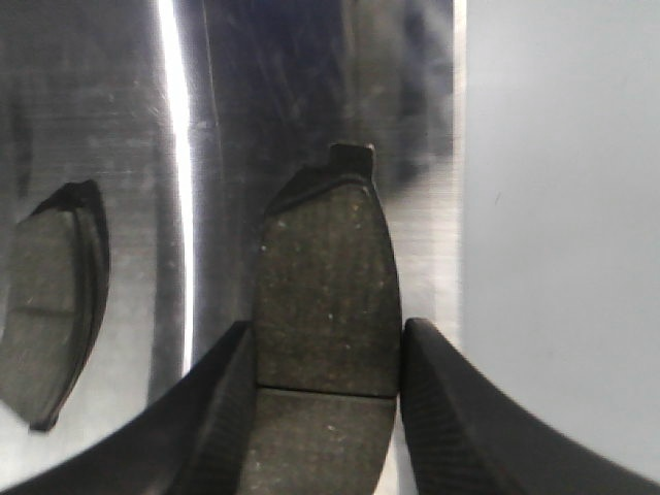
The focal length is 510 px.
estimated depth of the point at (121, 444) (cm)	7
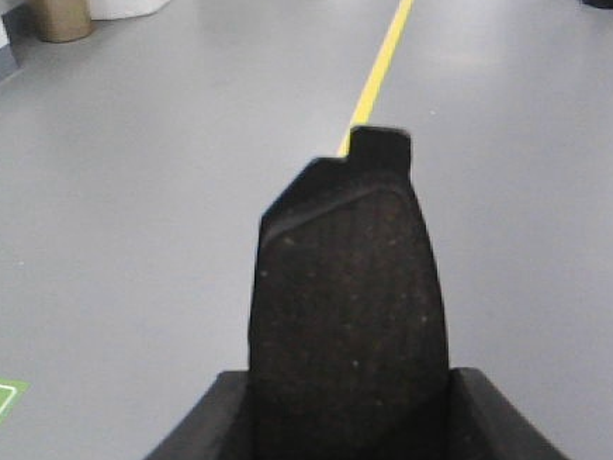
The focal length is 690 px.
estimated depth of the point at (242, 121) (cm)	246
